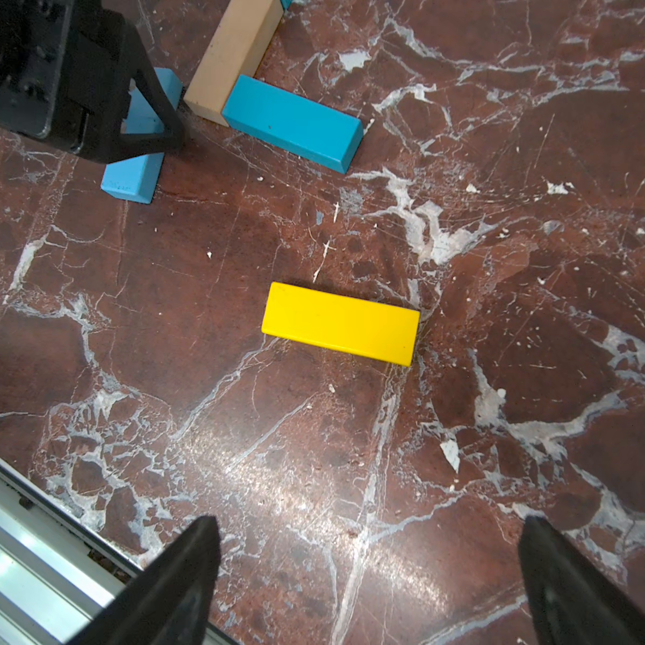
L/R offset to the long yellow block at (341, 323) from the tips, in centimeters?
left 1.8 cm
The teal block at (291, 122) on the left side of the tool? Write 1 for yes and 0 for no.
1
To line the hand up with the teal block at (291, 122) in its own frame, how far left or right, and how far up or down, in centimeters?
left 5.2 cm / up 9.1 cm
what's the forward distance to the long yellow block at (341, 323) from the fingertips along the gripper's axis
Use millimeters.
126 mm
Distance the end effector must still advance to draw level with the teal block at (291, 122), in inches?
7.8 in
